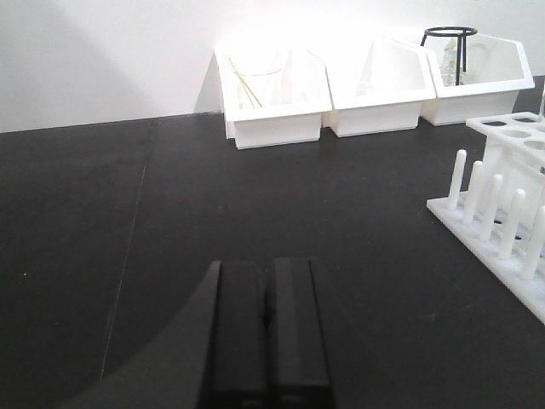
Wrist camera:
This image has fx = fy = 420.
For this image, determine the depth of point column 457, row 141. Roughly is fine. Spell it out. twenty-four inches
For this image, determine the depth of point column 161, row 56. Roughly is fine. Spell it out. thirty inches
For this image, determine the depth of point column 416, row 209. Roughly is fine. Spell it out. eighteen inches
